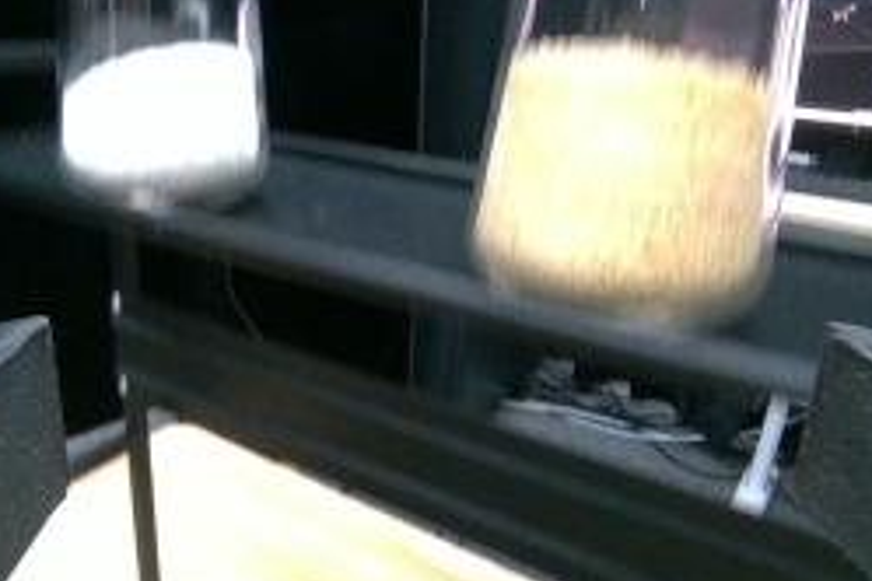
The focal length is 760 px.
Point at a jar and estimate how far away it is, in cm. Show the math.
Position in the image: (162, 40)
Edges: (61, 42), (257, 42)
Apparent size = 257 − 61 = 196 px
Real size ≈ 5.3 cm
Distance from the camera = focal length × real size ÷ apparent size = 760 × 5.3 ÷ 196 = 20.6 cm
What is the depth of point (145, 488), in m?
0.412
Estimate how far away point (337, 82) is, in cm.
141.4
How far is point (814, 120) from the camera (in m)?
1.815
